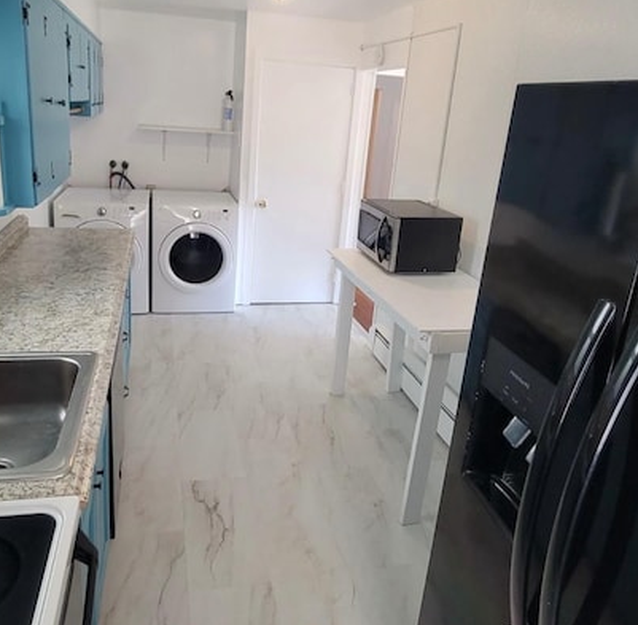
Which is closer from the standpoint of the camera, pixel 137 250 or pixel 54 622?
pixel 54 622

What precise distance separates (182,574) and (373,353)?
7.38 ft

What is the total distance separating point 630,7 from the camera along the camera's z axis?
6.16 feet

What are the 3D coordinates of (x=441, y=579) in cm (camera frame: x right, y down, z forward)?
(29, 65, 136)

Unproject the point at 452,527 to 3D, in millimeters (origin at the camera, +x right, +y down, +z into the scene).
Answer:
(308, 502, 1305)

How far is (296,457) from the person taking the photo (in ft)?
8.87

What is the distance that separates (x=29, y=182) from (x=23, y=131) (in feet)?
0.57

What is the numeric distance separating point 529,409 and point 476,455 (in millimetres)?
245

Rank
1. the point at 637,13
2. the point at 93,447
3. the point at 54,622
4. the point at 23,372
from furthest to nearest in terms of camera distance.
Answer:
the point at 637,13, the point at 23,372, the point at 93,447, the point at 54,622

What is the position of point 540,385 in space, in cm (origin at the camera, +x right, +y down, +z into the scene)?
(39, 13, 99)

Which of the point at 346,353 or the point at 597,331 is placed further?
the point at 346,353

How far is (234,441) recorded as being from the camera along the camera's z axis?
2.76 m

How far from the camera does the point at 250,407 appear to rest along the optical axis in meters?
3.07

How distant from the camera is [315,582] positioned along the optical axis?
2027 millimetres

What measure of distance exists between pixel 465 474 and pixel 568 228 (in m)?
0.61

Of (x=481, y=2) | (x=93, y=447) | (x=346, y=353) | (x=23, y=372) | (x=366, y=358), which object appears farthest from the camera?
(x=366, y=358)

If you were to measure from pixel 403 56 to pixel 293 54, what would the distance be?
927 millimetres

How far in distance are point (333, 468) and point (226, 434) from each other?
59 cm

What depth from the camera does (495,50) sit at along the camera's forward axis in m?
2.54

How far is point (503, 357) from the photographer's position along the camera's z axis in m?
1.09

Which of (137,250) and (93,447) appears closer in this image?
(93,447)

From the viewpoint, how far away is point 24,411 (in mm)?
1430

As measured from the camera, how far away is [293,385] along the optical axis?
3.38m
